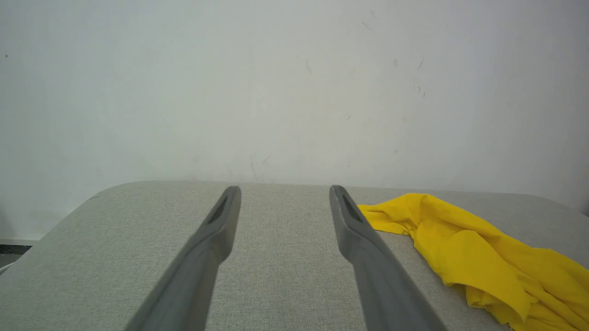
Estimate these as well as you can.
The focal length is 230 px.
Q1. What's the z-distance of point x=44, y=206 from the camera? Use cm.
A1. 60.8 cm from the camera.

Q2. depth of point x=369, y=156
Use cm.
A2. Its depth is about 62.7 cm.

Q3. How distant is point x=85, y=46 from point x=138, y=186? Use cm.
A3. About 31.8 cm apart.

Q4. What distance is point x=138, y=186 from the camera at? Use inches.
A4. Its depth is about 17.2 in.

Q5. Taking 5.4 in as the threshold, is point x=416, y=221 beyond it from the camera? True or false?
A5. True

